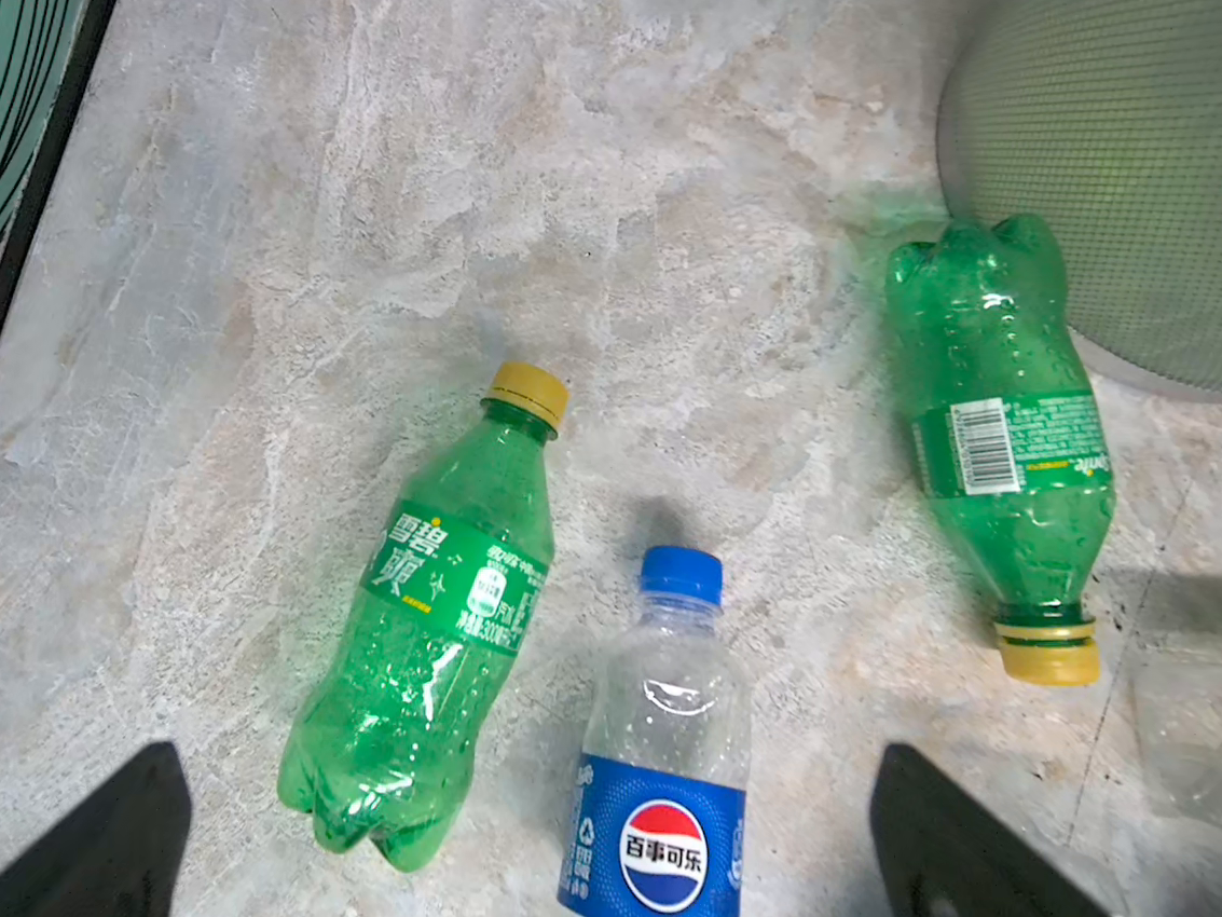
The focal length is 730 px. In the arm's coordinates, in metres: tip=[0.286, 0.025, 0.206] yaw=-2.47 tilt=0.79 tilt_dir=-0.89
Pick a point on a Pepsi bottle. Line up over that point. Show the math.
Pepsi bottle: at (663, 790)
Spot straight below the gripper: (523, 675)
Gap right in the picture ≈ 0.044 m
Gap up in the picture ≈ -0.028 m
Picture right, in the arm's axes = (cos(yaw), sin(yaw)) = (cos(-2.47), sin(-2.47)) = (-0.783, -0.622)
Picture up, in the arm's axes = (-sin(yaw), cos(yaw)) = (0.622, -0.783)
Move = gap right × picture right + gap up × picture up = 0.044 × (-0.783, -0.622) + (-0.028) × (0.622, -0.783) = (-0.052, -0.005) m
New position = tip + move = (0.286, 0.025) + (-0.052, -0.005) = (0.234, 0.020) m
Distance to move = √((-0.052)² + (-0.005)²) = 0.052 m
Already lined up (within 0.02 m)? 0.052 ≥ 0.02, so no
